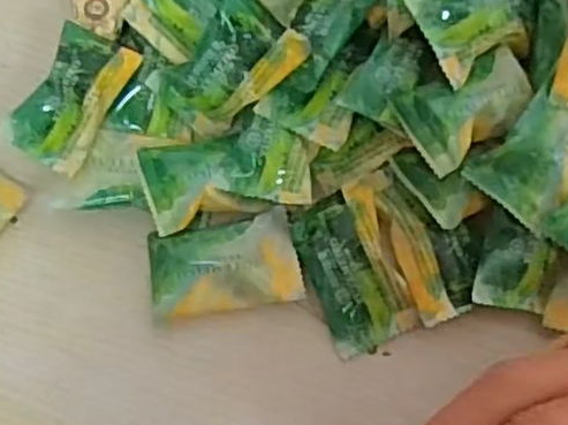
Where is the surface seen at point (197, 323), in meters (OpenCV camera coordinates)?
(-0.037, 0.048, 0.333)

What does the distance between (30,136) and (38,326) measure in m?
0.083

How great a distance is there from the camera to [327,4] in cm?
33.9

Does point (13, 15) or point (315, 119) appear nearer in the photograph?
point (315, 119)

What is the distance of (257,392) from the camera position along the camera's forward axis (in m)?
0.327

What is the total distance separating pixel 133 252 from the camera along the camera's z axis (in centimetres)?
34.5

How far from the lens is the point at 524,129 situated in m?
0.317

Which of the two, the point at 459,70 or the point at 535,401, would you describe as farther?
the point at 459,70

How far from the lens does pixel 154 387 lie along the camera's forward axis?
327mm

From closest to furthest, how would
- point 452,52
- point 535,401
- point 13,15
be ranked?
1. point 535,401
2. point 452,52
3. point 13,15

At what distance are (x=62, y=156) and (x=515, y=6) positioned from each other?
0.196 m

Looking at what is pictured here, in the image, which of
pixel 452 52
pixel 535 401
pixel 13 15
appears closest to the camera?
pixel 535 401

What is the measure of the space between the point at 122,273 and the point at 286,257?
2.93 inches

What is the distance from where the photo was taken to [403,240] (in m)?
0.331

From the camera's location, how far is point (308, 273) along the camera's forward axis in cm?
33.4

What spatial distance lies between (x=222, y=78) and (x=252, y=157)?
3.5 cm

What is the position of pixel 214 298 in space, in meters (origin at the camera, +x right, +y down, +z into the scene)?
(-0.029, 0.037, 0.327)

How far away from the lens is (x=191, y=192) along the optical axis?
0.329m

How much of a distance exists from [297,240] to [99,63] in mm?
113

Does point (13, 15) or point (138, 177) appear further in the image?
point (13, 15)

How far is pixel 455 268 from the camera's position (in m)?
0.330

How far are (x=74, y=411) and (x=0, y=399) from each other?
0.033m

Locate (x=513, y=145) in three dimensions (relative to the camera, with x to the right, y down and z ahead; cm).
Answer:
(9.0, -2.6, 31.7)
